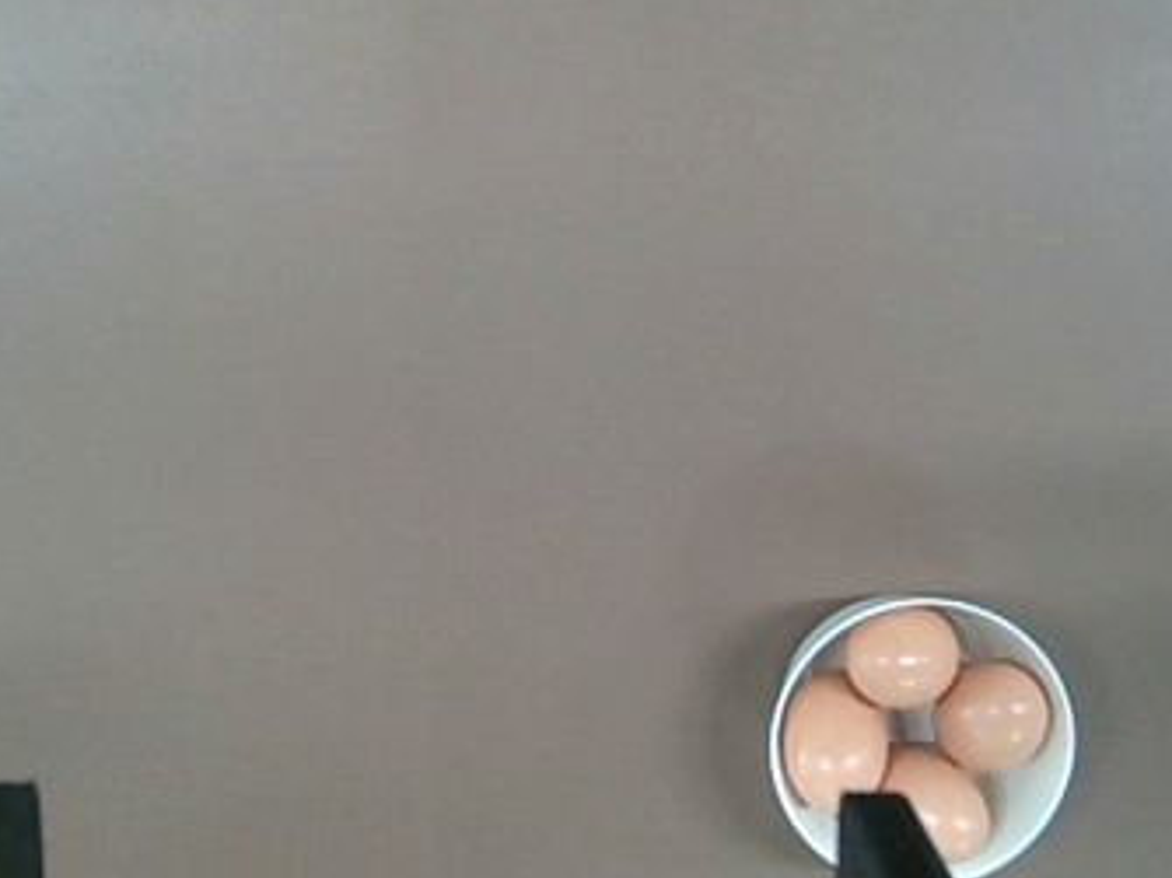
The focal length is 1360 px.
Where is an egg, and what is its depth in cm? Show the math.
Location: (995, 715)
Edges: (935, 717), (1051, 717)
Span in the image = 1051 - 935 = 116 px
True span: about 4.3 cm
Distance = focal length * true span / span in the image = 1360 * 4.3 / 116 = 50.4 cm
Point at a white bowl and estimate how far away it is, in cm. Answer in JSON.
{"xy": [1026, 795], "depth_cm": 52.5}
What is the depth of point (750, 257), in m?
0.549
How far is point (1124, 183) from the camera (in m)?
0.542
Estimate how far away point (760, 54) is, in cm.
54.1
